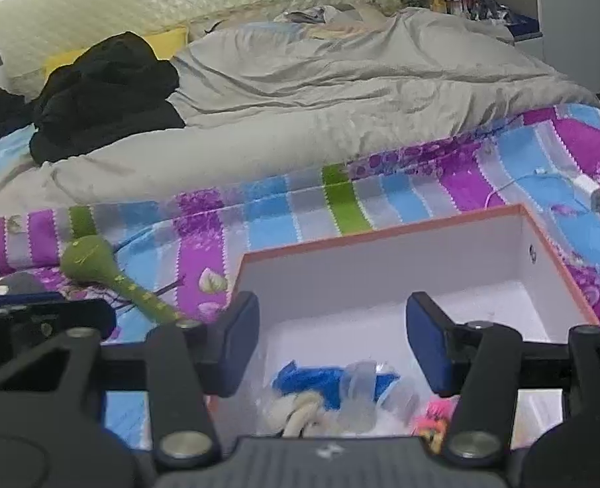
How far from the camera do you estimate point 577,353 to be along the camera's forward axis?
84mm

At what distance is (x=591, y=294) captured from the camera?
471mm

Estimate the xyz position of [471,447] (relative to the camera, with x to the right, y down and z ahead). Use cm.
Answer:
(2.4, 3.0, 6.3)

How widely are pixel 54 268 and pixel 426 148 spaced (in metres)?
0.721

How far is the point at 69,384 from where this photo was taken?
0.078 meters

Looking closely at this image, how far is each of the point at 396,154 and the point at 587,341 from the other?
78.1 centimetres

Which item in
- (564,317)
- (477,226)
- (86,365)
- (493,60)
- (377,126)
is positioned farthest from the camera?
(493,60)

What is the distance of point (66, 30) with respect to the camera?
1822mm

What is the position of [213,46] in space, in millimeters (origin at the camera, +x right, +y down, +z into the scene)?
(-237, -521, 1229)

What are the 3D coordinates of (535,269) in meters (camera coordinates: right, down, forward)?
(0.262, 0.033, 0.506)

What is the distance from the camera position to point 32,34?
1.805m

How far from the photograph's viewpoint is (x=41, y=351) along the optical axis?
8.8cm

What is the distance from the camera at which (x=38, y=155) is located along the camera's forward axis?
3.776 feet

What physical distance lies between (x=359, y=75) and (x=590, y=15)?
1.399 meters

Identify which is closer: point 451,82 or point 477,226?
point 477,226

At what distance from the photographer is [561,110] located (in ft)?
2.737

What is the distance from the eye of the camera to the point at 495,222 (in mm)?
534

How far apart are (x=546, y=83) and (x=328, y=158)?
1.726 feet

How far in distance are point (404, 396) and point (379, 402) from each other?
0.086ft

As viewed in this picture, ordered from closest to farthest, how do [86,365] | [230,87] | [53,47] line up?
[86,365], [230,87], [53,47]

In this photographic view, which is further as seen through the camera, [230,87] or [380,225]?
[230,87]

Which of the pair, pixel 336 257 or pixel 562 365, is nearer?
pixel 562 365

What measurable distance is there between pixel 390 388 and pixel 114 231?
2.003 feet
